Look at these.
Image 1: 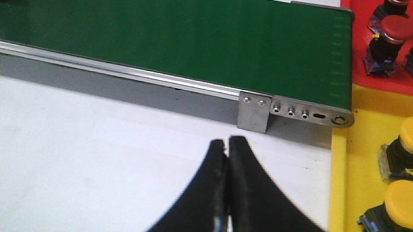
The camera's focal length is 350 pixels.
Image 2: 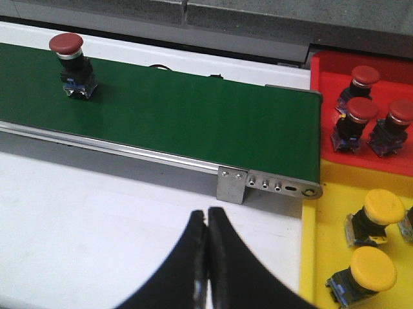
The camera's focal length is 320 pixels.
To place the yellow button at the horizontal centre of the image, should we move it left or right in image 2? left
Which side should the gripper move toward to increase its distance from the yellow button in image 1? left
